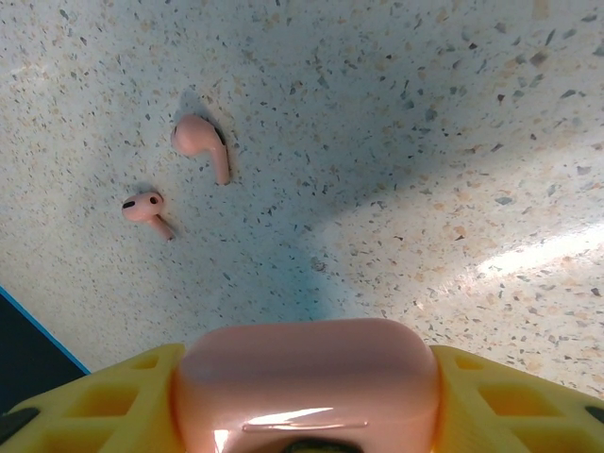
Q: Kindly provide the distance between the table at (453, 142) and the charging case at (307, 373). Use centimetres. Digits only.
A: 8
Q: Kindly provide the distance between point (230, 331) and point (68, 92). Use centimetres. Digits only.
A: 17
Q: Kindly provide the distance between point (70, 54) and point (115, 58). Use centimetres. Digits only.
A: 3
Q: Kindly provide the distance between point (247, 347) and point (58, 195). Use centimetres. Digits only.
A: 24
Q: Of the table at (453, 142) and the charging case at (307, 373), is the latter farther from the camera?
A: No
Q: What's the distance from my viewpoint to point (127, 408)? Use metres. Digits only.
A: 0.07
